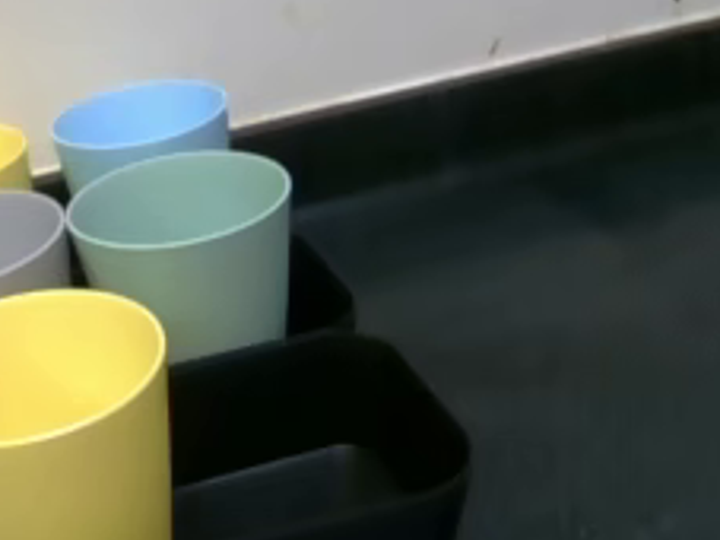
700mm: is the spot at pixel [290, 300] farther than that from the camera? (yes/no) No
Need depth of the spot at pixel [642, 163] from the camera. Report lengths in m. 0.568m
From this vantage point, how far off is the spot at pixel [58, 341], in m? 0.293m
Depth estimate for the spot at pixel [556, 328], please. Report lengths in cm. 43.0cm
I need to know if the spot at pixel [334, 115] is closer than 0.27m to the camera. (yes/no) No
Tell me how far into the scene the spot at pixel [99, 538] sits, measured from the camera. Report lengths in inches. 10.2in
